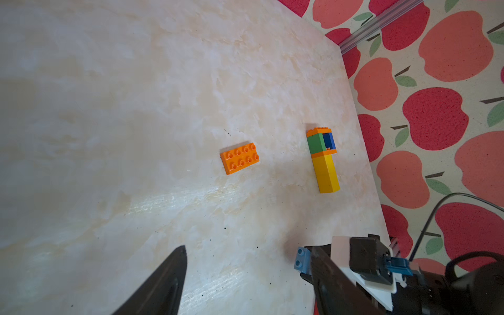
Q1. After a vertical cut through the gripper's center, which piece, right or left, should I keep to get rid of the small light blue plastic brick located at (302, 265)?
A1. left

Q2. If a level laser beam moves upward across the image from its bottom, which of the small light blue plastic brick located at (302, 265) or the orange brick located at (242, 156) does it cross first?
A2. the small light blue plastic brick

